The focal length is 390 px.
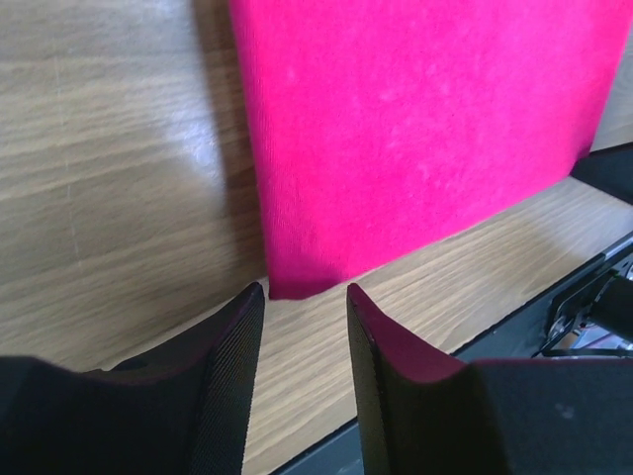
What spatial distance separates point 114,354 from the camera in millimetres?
135

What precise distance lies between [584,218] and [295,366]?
0.981 ft

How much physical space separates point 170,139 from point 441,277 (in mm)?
182

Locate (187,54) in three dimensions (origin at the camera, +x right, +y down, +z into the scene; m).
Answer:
(-0.037, -0.053, 0.109)

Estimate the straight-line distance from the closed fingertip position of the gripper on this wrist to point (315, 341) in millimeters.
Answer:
57

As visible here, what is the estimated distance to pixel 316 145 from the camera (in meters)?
0.13

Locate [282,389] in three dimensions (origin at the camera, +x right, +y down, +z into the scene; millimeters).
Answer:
(-19, 75, 198)

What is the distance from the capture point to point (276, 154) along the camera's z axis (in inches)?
4.87

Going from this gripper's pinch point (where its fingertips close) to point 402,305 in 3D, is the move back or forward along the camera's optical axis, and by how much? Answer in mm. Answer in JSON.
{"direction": "forward", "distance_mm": 80}

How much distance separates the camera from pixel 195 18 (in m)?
0.11

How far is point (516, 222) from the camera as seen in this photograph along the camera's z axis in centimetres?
26.9

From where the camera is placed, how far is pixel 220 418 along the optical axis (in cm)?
8.4

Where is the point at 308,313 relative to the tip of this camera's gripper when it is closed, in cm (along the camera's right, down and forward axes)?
(0.1, 1.5, 3.5)

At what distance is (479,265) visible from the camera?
0.865 feet

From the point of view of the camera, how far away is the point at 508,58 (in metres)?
0.17

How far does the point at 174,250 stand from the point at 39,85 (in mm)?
59

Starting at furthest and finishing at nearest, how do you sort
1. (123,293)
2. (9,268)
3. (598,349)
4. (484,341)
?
(598,349) → (484,341) → (123,293) → (9,268)

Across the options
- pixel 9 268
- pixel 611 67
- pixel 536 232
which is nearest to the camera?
pixel 9 268

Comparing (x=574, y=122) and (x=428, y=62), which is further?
(x=574, y=122)

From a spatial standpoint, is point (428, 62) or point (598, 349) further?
point (598, 349)

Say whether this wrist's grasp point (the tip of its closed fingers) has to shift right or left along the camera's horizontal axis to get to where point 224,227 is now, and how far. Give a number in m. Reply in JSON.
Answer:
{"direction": "left", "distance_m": 0.028}

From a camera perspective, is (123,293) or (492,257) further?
(492,257)

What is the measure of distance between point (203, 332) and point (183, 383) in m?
0.03

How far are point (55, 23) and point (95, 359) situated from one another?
101 millimetres

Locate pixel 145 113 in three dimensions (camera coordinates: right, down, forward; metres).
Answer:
(-0.049, -0.037, 0.109)

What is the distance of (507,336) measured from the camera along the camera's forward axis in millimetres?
352
